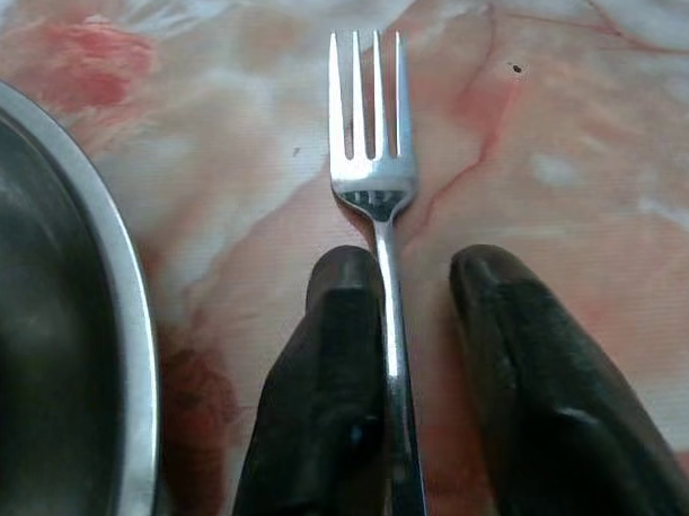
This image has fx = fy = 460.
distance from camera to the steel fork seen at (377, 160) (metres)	0.126
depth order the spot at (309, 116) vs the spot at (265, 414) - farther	spot at (309, 116)
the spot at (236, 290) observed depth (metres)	0.109
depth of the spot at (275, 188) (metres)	0.122
